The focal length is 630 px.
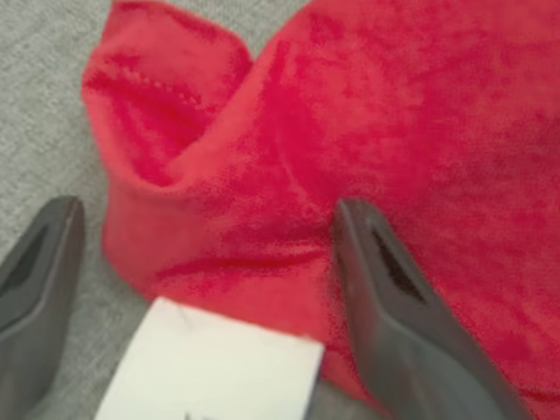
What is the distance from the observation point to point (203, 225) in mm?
98

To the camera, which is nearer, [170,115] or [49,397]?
[49,397]

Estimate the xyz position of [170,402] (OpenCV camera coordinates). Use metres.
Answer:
(-0.015, 0.027, 0.087)

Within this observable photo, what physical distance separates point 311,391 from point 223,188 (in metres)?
0.032

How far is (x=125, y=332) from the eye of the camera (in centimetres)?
9.8

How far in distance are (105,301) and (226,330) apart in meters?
0.021

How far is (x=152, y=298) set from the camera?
0.327ft

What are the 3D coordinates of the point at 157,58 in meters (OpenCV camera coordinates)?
(-0.022, -0.028, 0.111)

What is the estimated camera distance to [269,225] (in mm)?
102

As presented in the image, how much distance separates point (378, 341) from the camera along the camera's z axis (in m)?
0.084

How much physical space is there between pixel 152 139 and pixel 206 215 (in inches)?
0.78

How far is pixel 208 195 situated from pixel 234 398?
0.099 ft

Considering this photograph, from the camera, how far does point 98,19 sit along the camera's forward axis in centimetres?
13.4

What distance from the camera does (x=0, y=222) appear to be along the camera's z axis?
0.105 metres

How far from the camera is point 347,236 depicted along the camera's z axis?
3.80 inches

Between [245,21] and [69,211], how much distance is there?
64 mm

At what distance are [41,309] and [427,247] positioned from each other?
0.200ft

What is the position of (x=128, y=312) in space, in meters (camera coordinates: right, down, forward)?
(-0.025, 0.017, 0.101)

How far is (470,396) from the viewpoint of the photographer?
7.3cm
